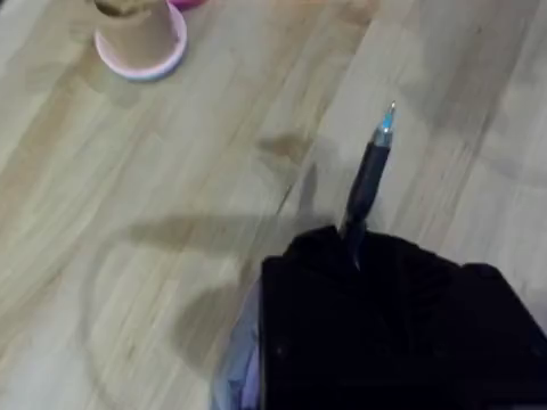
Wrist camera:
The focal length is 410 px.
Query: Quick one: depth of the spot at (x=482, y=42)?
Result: 15.7 inches.
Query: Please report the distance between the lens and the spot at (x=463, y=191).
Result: 14.5 inches.
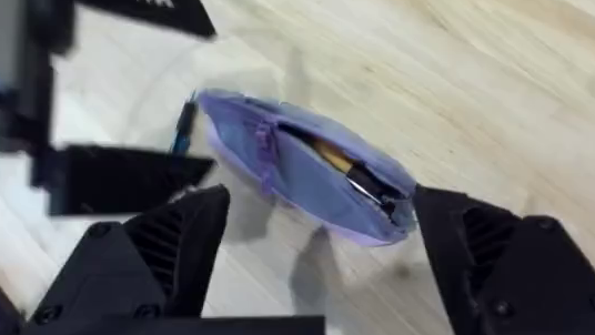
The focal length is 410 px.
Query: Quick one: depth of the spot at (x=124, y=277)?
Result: 4.8 inches.
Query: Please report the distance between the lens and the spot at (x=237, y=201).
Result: 16.6 inches.
